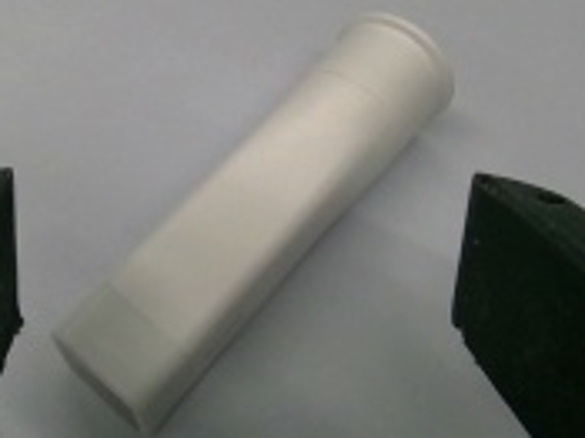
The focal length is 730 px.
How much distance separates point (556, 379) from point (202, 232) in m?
0.060

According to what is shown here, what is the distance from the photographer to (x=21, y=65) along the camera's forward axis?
16.2cm

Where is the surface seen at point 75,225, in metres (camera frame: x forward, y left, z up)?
(0.144, 0.044, -0.002)

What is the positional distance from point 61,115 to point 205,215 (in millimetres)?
53

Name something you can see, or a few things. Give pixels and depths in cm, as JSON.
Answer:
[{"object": "small white tube", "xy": [265, 208], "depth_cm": 12.6}]

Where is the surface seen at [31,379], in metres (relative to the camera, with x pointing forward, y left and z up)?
(0.128, 0.047, -0.029)

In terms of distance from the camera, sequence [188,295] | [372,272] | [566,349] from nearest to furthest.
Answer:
[566,349] < [188,295] < [372,272]

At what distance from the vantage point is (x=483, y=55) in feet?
0.585

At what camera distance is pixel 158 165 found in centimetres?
15.3

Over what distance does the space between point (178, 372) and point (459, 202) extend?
0.236ft

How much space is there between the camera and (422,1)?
0.185 meters

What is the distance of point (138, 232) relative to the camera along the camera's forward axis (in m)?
0.144

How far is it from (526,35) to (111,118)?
10.1 centimetres

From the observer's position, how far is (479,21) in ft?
0.603

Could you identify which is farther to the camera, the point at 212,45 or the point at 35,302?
the point at 212,45

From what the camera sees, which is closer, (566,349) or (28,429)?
(566,349)

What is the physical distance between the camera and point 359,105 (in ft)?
0.453

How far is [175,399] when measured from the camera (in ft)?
0.405
